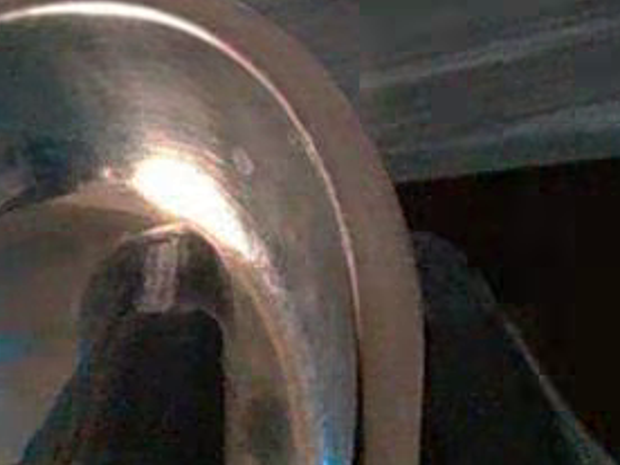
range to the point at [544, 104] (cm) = 33
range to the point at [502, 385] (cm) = 7
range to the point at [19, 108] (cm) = 15
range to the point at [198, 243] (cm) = 14
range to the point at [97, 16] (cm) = 13
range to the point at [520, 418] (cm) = 7
